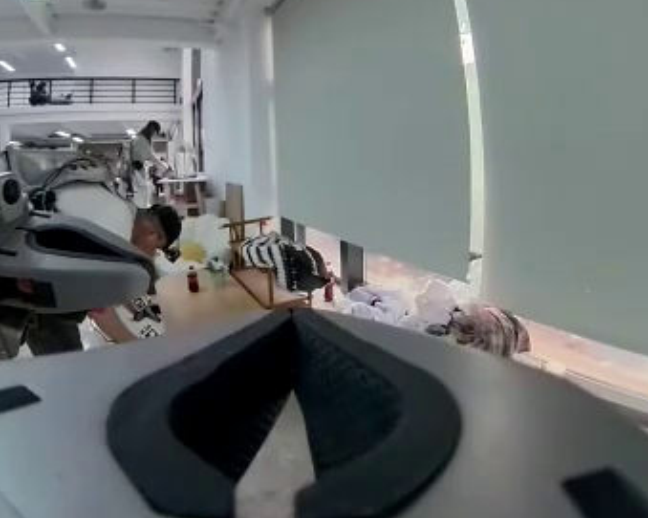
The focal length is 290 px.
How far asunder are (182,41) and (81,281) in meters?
3.746

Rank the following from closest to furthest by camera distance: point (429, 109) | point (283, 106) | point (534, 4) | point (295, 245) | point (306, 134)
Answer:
point (534, 4) < point (429, 109) < point (295, 245) < point (306, 134) < point (283, 106)

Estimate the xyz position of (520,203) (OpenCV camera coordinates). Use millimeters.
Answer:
(639, -140, 847)

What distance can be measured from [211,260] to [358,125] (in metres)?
1.291

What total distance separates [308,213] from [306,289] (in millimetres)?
661

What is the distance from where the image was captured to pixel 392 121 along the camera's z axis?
1.198m

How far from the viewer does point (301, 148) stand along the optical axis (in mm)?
1965

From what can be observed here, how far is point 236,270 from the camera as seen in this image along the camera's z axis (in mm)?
2200

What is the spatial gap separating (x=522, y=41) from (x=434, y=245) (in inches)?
32.43

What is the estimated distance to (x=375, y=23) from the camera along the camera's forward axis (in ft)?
3.544

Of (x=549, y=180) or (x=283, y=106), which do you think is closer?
(x=549, y=180)

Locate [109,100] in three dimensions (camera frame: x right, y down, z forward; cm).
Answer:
(-382.9, -255.6, 374.4)

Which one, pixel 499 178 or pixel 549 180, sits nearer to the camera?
pixel 549 180

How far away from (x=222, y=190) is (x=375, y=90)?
261.8cm

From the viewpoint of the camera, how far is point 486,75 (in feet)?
2.566

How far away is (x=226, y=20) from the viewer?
2236mm

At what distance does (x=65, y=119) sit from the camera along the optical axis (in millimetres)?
3572

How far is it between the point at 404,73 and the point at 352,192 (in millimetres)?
700

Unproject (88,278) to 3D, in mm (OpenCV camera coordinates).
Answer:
(-142, 21, 151)

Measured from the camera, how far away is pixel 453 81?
887 mm

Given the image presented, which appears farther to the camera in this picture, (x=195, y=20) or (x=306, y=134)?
(x=195, y=20)

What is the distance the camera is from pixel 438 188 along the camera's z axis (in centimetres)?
110.4

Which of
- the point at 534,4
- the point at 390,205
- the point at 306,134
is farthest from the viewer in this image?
the point at 306,134
